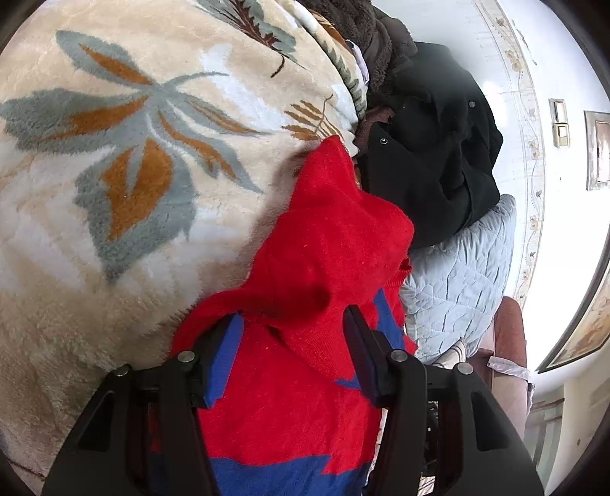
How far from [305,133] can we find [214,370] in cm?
20.9

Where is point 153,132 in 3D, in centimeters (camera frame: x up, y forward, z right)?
(5.6, 8.8, -6.7)

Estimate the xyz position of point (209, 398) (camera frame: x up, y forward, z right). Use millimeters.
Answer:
(-48, 62, -27)

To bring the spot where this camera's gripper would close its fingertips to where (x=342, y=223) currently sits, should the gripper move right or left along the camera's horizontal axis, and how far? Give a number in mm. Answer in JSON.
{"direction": "right", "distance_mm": 30}

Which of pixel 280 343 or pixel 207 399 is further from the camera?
pixel 280 343

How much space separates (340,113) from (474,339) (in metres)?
0.884

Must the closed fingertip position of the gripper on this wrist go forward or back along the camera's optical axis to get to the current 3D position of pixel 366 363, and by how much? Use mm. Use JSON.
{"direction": "back", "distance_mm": 51}

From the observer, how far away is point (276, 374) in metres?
0.132

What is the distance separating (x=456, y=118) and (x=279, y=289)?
42.6 cm

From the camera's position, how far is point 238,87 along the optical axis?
141mm

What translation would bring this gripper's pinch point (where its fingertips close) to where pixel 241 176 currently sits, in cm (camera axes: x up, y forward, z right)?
(7.8, 0.3, -3.1)

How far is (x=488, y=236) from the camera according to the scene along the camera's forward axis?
1.191 ft

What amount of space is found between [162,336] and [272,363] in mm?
75

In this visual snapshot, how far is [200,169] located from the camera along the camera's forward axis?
0.106 meters

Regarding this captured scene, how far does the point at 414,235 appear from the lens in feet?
1.086

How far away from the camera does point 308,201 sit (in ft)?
0.498

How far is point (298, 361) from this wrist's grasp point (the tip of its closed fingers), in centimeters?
4.6

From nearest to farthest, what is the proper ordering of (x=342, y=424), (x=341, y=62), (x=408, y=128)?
(x=342, y=424), (x=341, y=62), (x=408, y=128)

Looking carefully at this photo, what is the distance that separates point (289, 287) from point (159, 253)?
0.073 metres

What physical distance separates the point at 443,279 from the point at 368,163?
0.270 metres

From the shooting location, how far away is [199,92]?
114mm

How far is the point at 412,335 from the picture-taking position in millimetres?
517

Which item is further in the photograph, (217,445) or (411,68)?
(411,68)

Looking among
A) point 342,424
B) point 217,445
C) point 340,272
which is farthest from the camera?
point 342,424

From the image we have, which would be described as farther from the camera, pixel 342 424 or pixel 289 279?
pixel 342 424

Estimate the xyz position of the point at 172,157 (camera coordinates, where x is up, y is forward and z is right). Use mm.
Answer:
(43, 92, -56)

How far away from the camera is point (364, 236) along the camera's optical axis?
0.148 m
